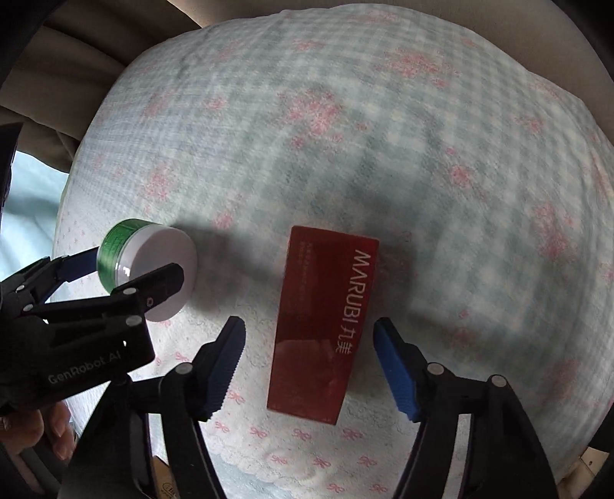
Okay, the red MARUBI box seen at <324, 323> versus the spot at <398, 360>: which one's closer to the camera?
That would be the spot at <398, 360>.
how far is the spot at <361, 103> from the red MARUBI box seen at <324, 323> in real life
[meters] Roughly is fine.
They're about 0.14 meters apart.
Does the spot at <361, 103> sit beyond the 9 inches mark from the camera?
no
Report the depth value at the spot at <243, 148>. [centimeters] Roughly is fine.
I'd say 15 centimeters.
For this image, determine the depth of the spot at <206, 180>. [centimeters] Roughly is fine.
Around 16 centimeters.
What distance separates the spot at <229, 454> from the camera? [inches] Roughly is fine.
That's 7 inches.
